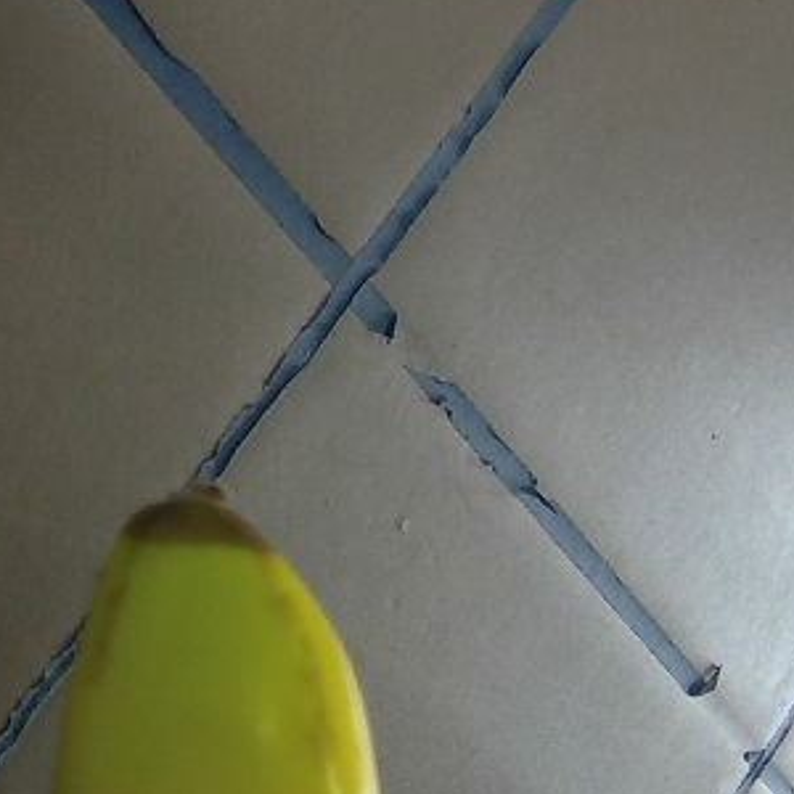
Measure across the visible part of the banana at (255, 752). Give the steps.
True size ≈ 3.9 cm
Edges: (62, 752), (371, 752)
Size in pixels = 371 − 62 = 309 px
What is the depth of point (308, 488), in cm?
38.0
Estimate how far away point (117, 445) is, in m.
0.335
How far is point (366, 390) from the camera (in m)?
0.381
